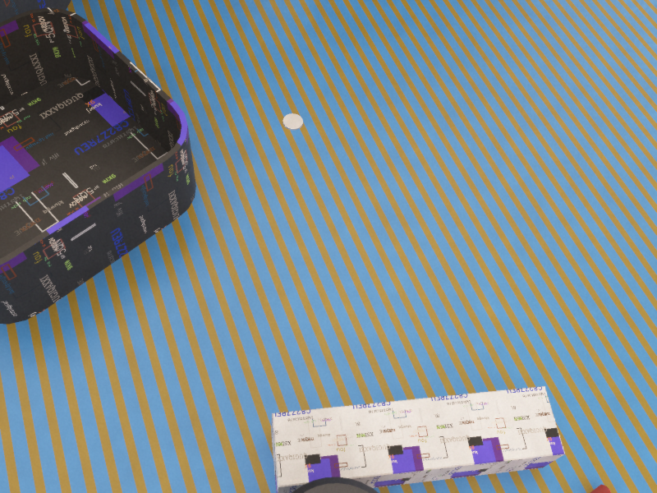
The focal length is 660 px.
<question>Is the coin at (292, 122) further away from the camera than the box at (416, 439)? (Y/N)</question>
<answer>Y</answer>
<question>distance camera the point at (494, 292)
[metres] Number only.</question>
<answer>0.542</answer>
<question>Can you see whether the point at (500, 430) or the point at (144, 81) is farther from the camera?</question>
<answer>point at (144, 81)</answer>
